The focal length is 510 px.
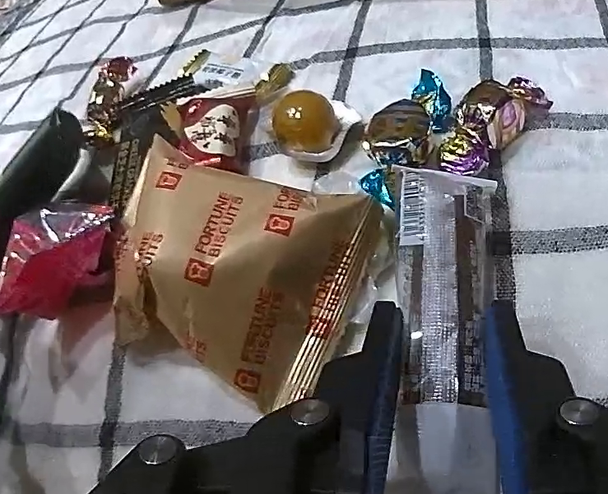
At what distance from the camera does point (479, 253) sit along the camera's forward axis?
131 millimetres

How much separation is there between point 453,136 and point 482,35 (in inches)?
3.13

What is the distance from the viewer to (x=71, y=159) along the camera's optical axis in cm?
18.7

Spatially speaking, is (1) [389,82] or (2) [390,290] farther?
(1) [389,82]

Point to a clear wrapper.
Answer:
(443, 271)

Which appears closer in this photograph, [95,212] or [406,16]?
[95,212]

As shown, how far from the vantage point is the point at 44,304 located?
0.156m

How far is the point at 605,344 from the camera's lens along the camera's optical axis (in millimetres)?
118

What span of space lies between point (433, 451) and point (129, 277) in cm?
9.0

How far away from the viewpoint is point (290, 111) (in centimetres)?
18.4

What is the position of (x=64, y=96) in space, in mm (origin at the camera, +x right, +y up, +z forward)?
(-150, 82, 274)

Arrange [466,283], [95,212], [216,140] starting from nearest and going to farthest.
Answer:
[466,283], [95,212], [216,140]

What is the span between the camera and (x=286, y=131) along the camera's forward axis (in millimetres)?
184

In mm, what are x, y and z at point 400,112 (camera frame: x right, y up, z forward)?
(32, 45, 165)

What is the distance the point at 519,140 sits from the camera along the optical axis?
0.164 meters

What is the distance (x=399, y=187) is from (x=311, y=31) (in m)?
0.132

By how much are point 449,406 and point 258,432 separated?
4.9cm

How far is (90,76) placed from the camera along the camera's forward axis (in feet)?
0.912
